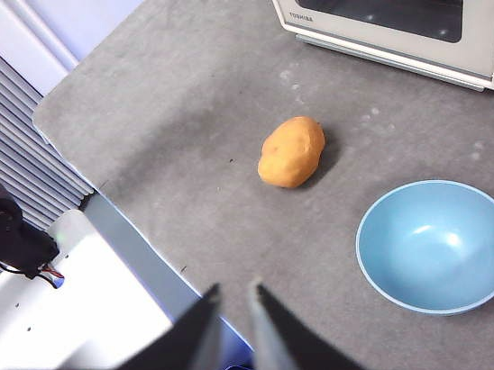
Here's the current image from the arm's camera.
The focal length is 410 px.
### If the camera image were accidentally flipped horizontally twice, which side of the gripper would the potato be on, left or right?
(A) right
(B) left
A

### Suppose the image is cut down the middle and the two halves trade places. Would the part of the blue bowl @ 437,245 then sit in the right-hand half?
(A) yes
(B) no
B

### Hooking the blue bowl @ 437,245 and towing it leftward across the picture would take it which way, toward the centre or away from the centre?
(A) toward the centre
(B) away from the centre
A

